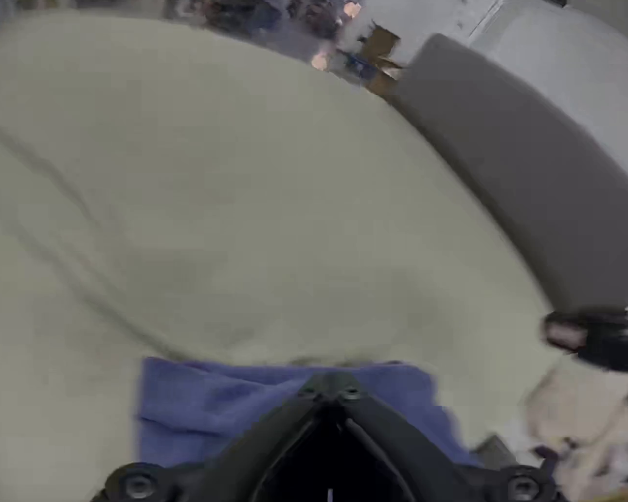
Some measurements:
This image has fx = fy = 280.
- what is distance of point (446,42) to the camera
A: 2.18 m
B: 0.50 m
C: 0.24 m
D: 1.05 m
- D
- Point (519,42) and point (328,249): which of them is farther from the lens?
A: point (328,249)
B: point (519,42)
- B
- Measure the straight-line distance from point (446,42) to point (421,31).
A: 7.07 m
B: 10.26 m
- A
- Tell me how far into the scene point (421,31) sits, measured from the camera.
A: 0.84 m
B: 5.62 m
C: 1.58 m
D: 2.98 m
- B
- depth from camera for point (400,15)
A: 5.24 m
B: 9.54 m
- A
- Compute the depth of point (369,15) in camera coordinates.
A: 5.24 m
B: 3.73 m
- A
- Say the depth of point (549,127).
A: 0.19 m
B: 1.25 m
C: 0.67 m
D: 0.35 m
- C
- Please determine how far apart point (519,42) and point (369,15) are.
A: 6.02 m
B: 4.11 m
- B
